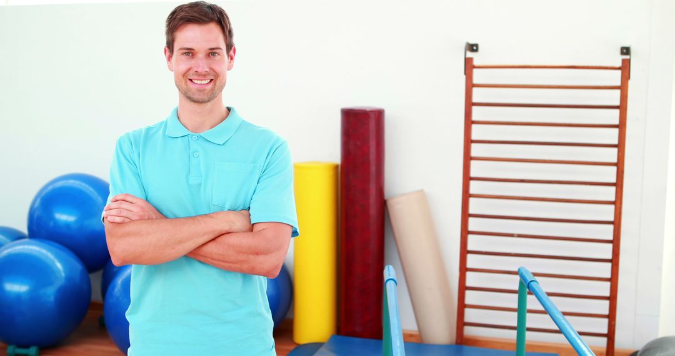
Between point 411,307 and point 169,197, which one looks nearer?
point 169,197

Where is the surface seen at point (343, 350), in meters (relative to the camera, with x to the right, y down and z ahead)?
(0.03, 0.87, 3.15)

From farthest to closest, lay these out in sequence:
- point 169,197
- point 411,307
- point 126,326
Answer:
point 411,307 → point 126,326 → point 169,197

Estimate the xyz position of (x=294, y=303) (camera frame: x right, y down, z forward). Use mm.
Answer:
(-245, 708, 3537)

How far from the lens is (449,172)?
3447 millimetres

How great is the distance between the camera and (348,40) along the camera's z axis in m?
3.52

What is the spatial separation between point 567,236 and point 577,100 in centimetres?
72

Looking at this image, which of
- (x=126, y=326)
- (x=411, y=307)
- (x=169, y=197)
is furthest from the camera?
(x=411, y=307)

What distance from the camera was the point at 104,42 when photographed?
3895 mm

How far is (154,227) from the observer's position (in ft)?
4.87

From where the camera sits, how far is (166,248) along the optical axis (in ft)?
4.78

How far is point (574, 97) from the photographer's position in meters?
3.24

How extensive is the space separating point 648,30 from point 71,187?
3.18m

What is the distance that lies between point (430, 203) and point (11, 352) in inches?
91.0

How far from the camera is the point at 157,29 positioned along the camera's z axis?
379 cm

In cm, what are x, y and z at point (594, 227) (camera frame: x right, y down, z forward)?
(135, 26, 329)

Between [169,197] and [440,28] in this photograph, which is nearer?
[169,197]

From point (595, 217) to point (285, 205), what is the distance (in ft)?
7.49

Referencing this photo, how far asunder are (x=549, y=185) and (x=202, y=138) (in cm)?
234

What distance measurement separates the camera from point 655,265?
321 centimetres

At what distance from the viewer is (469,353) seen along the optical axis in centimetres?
311

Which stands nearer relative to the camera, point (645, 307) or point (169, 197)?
point (169, 197)

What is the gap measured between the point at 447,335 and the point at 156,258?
7.42 ft
